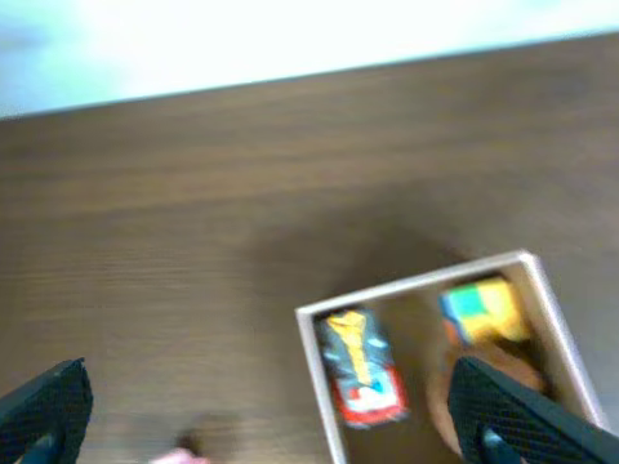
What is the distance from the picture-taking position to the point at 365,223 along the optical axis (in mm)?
462

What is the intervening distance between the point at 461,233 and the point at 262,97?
27.9 centimetres

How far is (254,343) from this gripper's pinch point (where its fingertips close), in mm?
360

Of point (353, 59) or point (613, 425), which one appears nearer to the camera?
point (613, 425)

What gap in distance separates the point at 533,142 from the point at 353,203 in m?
0.20

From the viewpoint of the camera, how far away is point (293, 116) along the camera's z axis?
1.643ft

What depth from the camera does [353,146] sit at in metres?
0.48

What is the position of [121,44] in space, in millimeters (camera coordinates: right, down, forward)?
(-204, -204, 437)

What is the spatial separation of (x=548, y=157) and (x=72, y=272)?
1.806 ft

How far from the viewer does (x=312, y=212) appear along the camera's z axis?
470 millimetres

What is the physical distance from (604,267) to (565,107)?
0.17 meters

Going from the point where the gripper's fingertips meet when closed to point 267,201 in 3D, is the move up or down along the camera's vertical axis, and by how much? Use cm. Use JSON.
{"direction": "up", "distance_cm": 6.9}

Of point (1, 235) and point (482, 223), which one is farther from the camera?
point (1, 235)

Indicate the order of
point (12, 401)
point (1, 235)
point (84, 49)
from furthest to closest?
point (1, 235)
point (84, 49)
point (12, 401)

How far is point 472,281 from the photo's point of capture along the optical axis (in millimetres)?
427

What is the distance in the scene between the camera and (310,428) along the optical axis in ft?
1.37

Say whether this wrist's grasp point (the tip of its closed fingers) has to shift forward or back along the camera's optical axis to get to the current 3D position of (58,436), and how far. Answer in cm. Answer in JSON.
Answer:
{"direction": "back", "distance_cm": 1.7}

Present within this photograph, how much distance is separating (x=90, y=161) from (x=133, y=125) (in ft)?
0.23

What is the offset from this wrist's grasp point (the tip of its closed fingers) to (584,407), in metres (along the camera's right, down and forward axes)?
(0.210, 0.095, 0.227)

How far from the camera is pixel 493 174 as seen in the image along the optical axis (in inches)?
18.23

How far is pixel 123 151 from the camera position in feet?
1.68

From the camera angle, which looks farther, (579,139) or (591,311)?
(579,139)

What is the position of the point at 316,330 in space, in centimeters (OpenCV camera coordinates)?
(0.6, 9.1, 38.7)

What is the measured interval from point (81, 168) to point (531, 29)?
0.56m

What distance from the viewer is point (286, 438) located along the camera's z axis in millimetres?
416

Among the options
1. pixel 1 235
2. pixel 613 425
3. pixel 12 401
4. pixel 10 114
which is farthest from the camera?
pixel 10 114

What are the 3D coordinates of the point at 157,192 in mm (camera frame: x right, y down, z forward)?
(-184, -48, 493)
